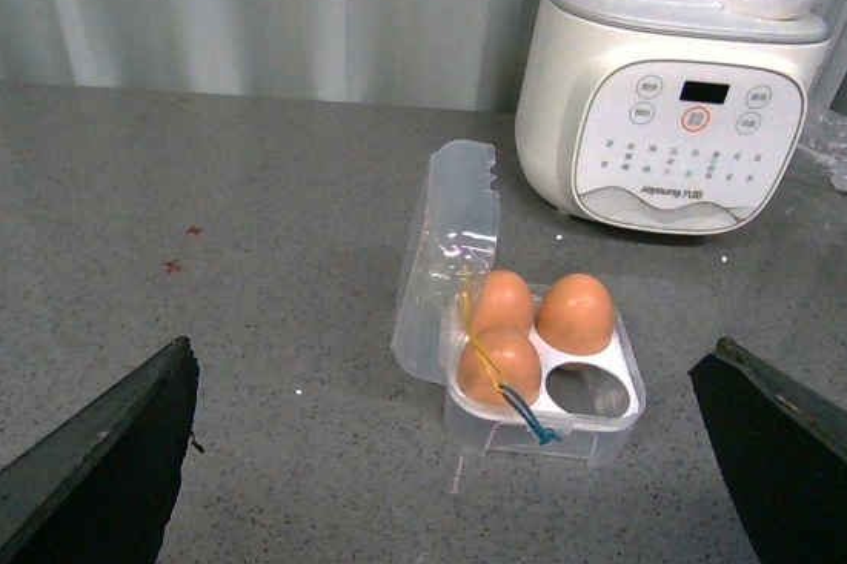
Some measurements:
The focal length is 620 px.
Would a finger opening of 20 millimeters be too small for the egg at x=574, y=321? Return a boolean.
True
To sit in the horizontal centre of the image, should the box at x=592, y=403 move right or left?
left
